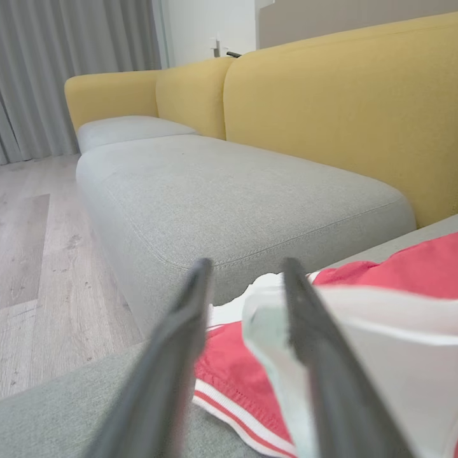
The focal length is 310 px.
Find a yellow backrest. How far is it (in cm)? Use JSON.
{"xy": [410, 102], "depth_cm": 64.5}
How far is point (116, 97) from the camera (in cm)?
230.3
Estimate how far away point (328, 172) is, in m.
0.710
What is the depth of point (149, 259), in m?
0.481
